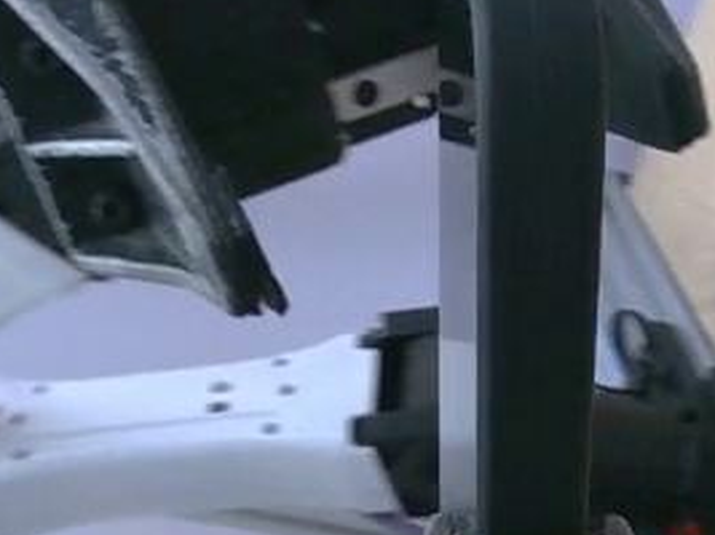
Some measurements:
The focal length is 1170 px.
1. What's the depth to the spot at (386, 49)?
Approx. 260 mm.
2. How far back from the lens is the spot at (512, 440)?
Approx. 98 mm.
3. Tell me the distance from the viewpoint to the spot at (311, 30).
Approx. 246 mm.
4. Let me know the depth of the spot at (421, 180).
Approx. 768 mm.
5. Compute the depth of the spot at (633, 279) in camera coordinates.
Approx. 657 mm.
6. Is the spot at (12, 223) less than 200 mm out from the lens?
No.
